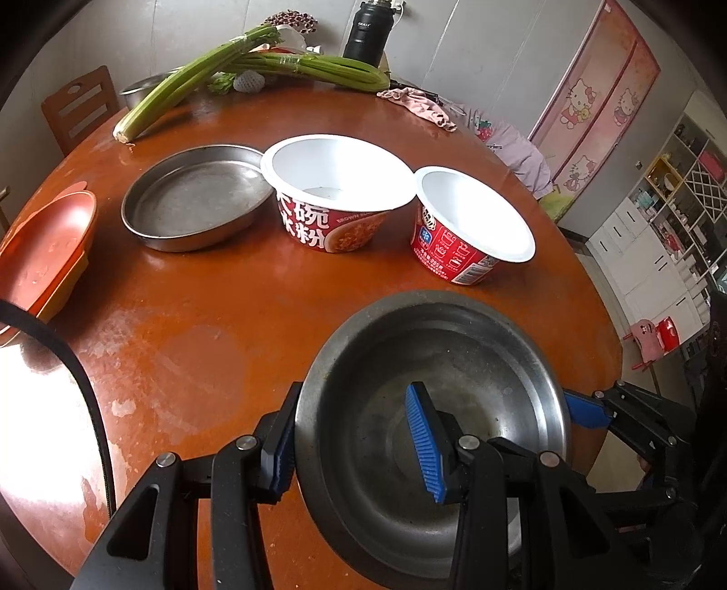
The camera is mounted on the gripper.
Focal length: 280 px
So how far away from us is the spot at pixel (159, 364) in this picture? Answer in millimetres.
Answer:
126
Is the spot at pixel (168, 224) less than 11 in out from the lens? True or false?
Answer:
true
